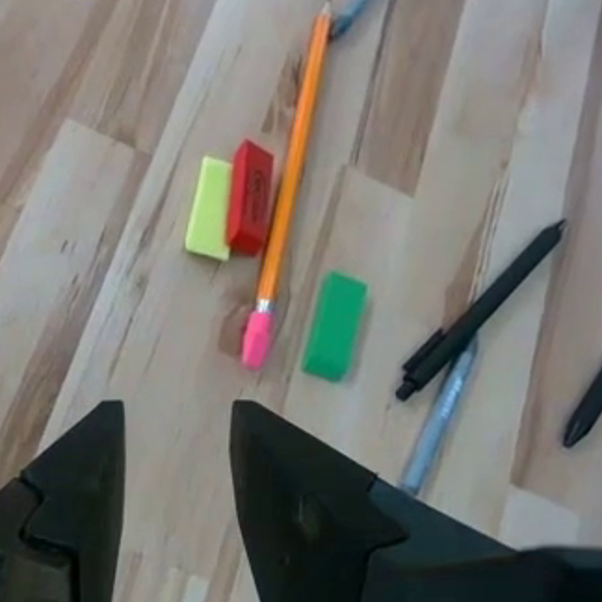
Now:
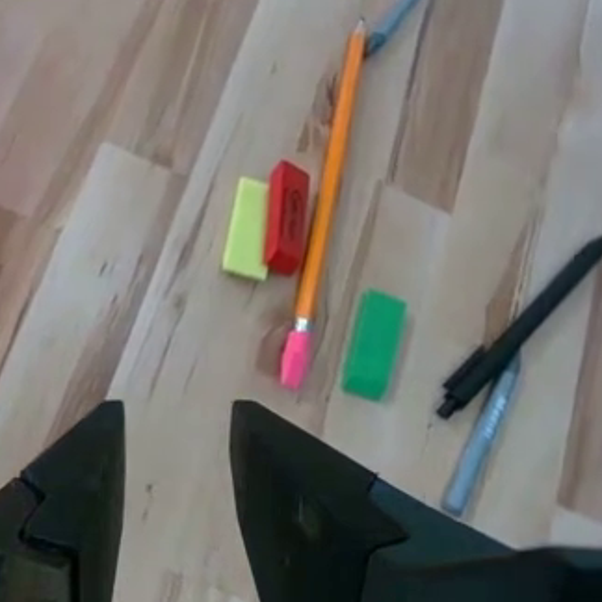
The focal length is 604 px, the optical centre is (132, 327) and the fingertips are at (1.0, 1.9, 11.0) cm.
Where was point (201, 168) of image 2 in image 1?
[165, 146]
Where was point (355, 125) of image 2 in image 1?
[320, 108]
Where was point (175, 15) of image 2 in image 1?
out of view
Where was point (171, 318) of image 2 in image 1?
[133, 297]
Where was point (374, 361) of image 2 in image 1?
[335, 342]
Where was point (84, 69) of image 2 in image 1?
[47, 44]
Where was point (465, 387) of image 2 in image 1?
[423, 369]
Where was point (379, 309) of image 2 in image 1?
[341, 291]
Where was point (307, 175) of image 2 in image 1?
[271, 156]
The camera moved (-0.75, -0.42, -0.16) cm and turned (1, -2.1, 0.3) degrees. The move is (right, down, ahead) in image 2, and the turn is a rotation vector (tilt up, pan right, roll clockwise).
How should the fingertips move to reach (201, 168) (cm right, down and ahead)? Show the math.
In image 1: (165, 146)
Lens distortion: small
With the camera's turn undone = (165, 146) rotated by (-1, 2.1, -0.3) degrees = (186, 157)
Parallax in x = 186 − 201 = -15 px
Pixels from centre = 186 − 132 = 54 px
Depth = (focal length × move right − pixels from centre × move ahead) ÷ parallax = (604 × (-0.75) − 54 × (-0.16)) ÷ (-15) = (-453 − (-8.64)) ÷ (-15) = -444.36 ÷ (-15) = 29.6 cm
Right of the camera = (x − centre x) × depth ÷ focal length = (201 − 132) × 29.6 ÷ 604 = 3.4 cm
Down from the camera = (y − centre y) × depth ÷ focal length = (168 − 327) × 29.6 ÷ 604 = -7.8 cm
From the fingertips = (right, down, depth) − fingertips = (3.4, -7.8, 29.6) − (1.0, 1.9, 11.0) = (2.4, -9.7, 18.6) cm
Is that point where the fingertips would close? no
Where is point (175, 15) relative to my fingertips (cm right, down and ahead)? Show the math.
In image 1: out of view, so can't triangulate
Estimated depth ≈ 30.1 cm
Right of the camera ≈ 2.2 cm
Down from the camera ≈ -15.7 cm
From the fingertips = (right, down, depth) − fingertips = (2.2, -15.7, 30.1) − (1.0, 1.9, 11.0) = (1.2, -17.6, 19.1) cm
Is that point where the fingertips would close? no
